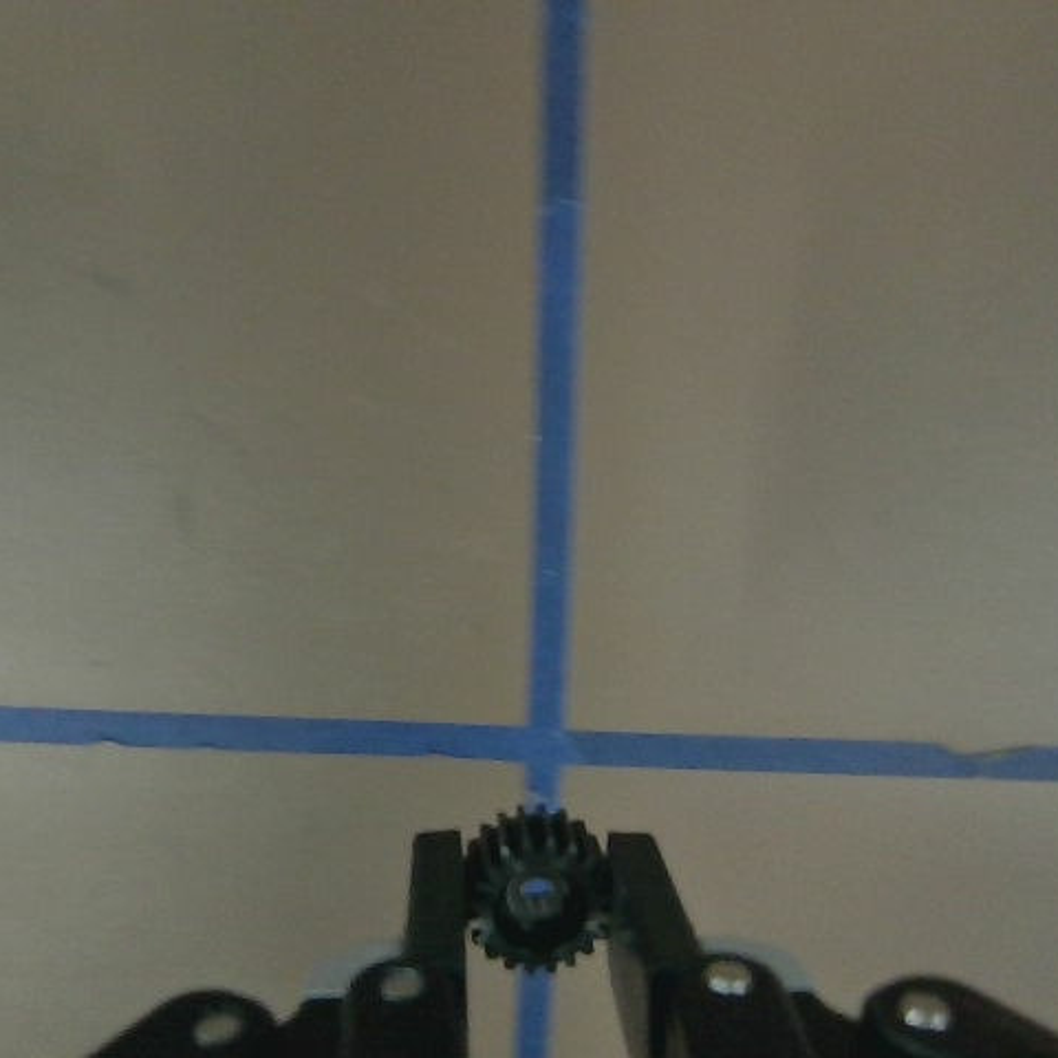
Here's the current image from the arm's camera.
Operator: How wide must the gripper open to fit around the gear at 538,880?
Robot: approximately 1.9 centimeters
